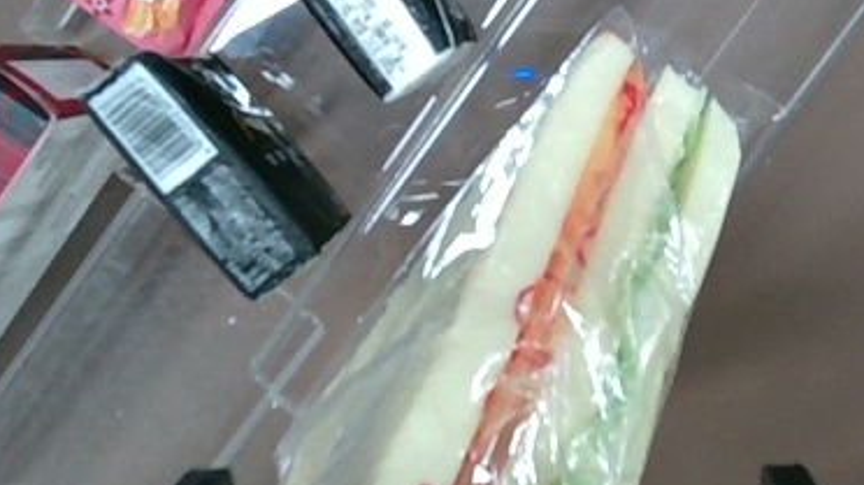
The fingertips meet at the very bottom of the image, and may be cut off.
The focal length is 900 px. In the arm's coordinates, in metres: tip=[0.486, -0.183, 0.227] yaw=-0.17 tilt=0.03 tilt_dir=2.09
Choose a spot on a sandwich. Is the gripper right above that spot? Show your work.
Sandwich: pixel (533, 423)
Going straight down, the gripper lands at: (506, 475)
Error right in the picture ≈ 0.004 m
Error up in the picture ≈ 0.006 m
Picture right, in the arm's axes = (cos(yaw), sin(yaw)) = (cos(-0.17), sin(-0.17)) = (0.986, -0.169)
Picture up, in the arm's axes = (-sin(yaw), cos(yaw)) = (0.169, 0.986)
Move = error right × picture right + error up × picture up = 0.004 × (0.986, -0.169) + 0.006 × (0.169, 0.986) = (0.005, 0.005) m
Goal = tip + move = (0.486, -0.183) + (0.005, 0.005) = (0.491, -0.178) m
Distance to move = √(0.005² + 0.005²) = 0.007 m
Lined up (within 0.02 m)? 0.007 < 0.02, so yes
